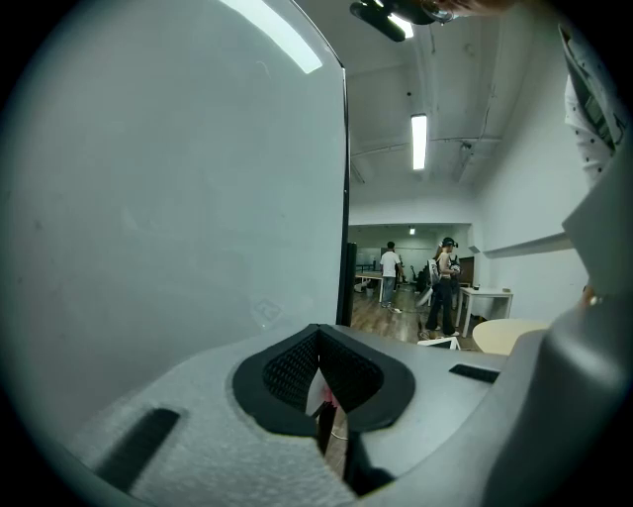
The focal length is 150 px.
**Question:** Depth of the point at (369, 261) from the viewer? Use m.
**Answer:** Maybe 5.270 metres.

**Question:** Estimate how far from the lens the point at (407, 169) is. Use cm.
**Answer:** It's 294.3 centimetres away.

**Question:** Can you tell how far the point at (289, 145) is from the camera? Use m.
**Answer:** It's about 0.145 metres away.

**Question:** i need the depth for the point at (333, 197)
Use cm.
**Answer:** It's about 22.7 centimetres away.

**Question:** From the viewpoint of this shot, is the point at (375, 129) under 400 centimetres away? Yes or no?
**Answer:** Yes

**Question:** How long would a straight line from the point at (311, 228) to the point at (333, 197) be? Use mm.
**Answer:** The distance is about 78 millimetres.

